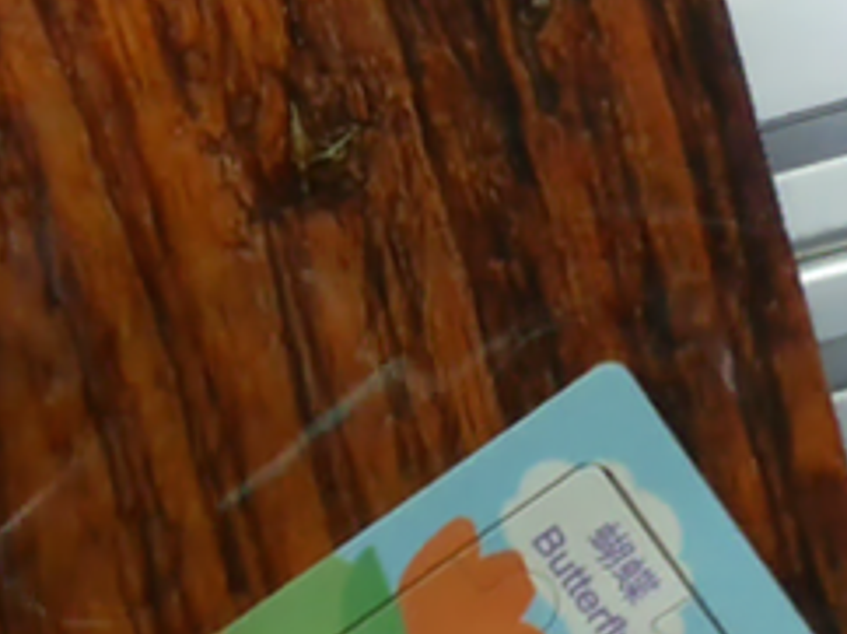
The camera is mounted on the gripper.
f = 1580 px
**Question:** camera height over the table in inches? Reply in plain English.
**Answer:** It's 10.9 inches up.

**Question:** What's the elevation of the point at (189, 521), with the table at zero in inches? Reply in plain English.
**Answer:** It's 0.0 inches up.

